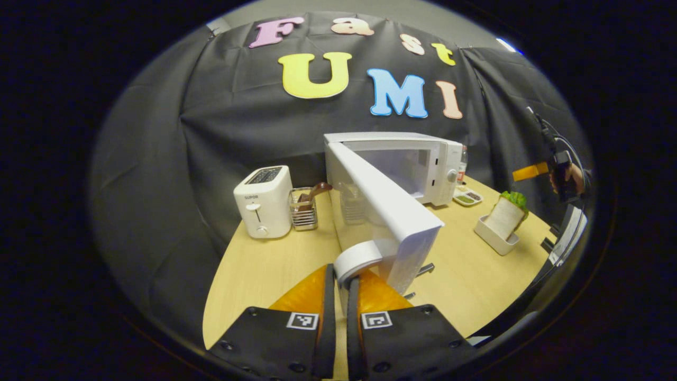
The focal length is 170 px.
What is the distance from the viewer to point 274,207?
0.409m

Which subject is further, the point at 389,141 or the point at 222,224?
the point at 222,224

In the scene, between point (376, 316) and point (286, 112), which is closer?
point (376, 316)

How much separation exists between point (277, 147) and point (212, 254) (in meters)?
0.694

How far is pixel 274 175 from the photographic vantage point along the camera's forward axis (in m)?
0.464

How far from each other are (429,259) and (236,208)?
2.665 feet

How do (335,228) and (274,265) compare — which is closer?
(274,265)

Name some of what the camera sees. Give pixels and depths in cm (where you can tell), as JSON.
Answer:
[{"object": "sandwich", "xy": [508, 214]}, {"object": "wire holder", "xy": [304, 208]}, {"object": "white toaster", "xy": [264, 201], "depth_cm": 39.0}, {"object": "white microwave", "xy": [441, 169], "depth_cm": 47.8}]

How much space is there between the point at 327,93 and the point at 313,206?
0.552 meters

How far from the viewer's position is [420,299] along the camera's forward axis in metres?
0.237

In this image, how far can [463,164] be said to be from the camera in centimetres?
65.1

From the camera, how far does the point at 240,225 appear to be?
1.607 ft

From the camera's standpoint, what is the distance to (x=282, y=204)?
43.3 cm

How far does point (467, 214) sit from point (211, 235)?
3.864 ft

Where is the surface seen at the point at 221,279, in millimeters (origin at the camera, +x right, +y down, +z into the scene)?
(-276, 227, 273)

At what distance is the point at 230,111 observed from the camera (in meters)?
0.530

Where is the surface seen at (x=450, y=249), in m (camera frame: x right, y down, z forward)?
(0.293, 0.166, 0.355)

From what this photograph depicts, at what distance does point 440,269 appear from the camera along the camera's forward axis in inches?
11.91
